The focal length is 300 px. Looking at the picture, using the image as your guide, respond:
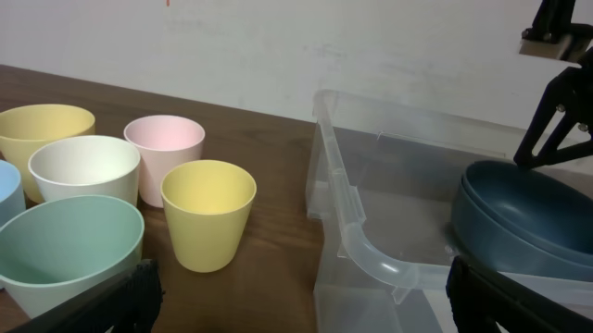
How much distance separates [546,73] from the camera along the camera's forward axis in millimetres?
568

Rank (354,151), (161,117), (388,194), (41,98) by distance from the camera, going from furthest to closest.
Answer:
(41,98)
(388,194)
(354,151)
(161,117)

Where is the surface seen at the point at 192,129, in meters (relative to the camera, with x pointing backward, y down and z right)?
(-0.336, -0.043, -0.119)

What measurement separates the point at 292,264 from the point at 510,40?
55.8 cm

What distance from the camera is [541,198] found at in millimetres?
391

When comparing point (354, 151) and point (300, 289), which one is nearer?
point (300, 289)

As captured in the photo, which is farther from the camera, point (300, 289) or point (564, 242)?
point (564, 242)

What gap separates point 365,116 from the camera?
375mm

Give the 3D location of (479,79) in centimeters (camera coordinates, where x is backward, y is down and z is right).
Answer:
(-57.3, -17.0, 34.7)

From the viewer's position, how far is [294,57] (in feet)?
1.810

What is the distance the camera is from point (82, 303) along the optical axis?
6.5 centimetres

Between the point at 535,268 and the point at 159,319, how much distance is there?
0.354 meters

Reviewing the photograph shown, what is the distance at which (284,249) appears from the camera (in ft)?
1.057

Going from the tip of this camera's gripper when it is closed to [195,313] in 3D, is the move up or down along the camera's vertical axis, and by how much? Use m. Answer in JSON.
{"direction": "down", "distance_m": 0.086}

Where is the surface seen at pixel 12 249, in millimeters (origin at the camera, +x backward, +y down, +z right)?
(-188, 52, -181)

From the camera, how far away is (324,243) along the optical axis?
33.8 cm

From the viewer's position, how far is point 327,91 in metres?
0.362

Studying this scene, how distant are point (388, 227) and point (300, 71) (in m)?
0.333

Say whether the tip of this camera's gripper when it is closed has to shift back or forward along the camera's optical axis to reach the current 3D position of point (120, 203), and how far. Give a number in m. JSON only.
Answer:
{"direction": "forward", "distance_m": 0.120}

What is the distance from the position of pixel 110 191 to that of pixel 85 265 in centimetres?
6.1

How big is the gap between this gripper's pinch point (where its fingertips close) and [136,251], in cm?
14.3

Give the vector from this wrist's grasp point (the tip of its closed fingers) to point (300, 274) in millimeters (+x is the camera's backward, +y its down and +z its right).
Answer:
(-204, 73, 3)

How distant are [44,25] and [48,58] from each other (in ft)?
0.192

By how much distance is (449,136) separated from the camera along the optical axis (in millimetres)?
393

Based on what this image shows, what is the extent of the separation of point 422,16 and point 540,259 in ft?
1.370

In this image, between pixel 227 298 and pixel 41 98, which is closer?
pixel 227 298

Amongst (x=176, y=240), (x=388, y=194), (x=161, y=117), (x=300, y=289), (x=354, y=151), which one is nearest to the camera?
(x=176, y=240)
